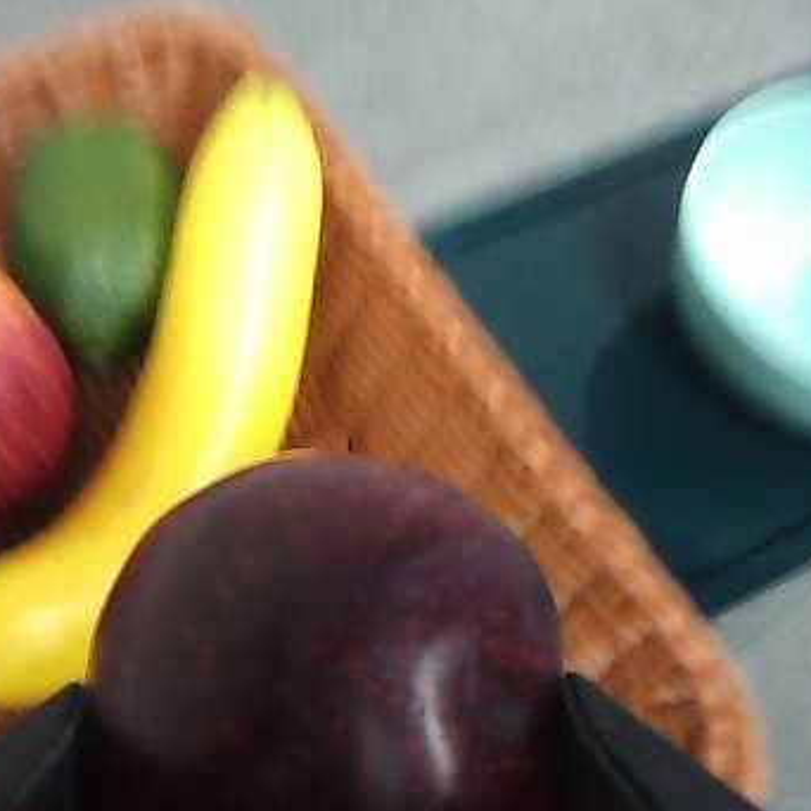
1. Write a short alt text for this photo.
A gripper holds a dark purple-red fruit above a wicker basket containing a banana and other fruit.
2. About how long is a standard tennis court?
A standard tennis court is about 24 metres (78 feet) long.
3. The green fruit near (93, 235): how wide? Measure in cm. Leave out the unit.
4.6
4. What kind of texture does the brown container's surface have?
Woven, like wicker
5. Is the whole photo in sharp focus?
No, much of it is blurry
